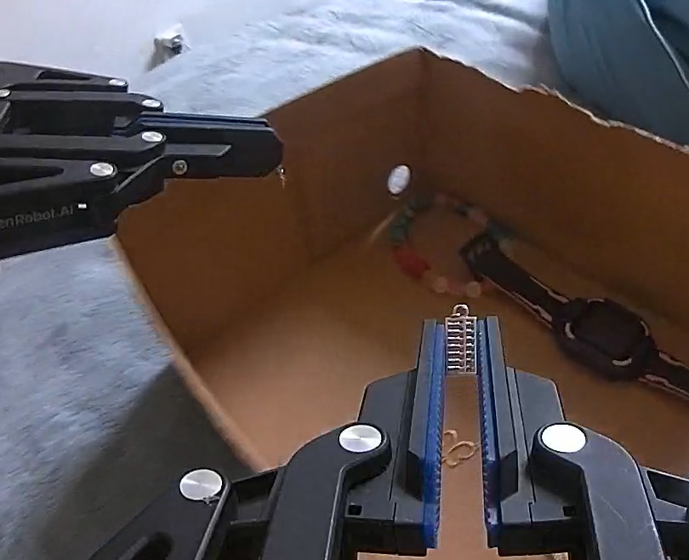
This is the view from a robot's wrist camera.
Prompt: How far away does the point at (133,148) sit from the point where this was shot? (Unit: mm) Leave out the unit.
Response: 146

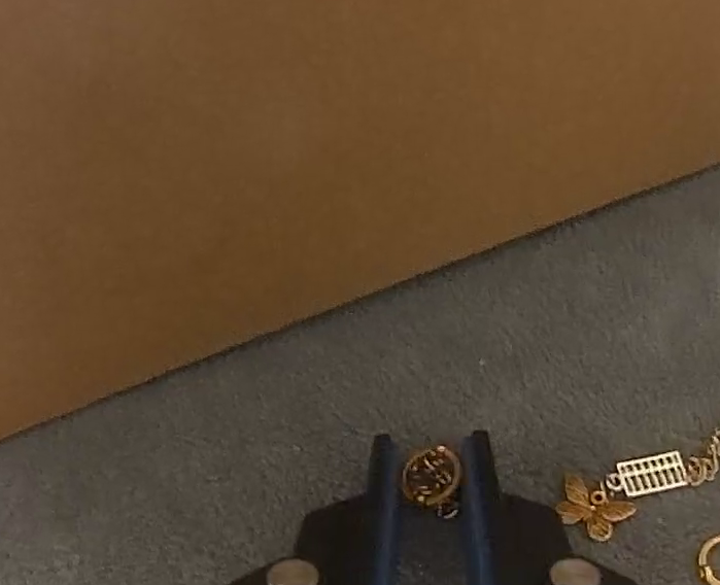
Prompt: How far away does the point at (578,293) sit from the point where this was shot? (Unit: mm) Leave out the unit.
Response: 141

